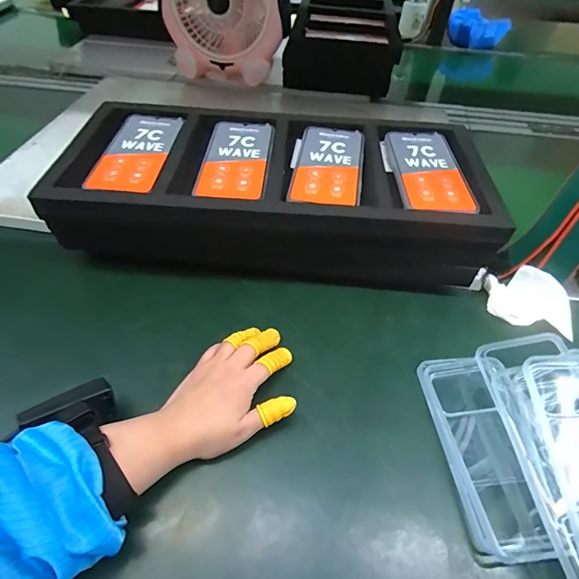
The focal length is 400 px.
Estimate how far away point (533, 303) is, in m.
0.439
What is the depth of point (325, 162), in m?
0.471
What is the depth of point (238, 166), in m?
0.465
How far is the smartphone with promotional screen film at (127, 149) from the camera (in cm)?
47.1
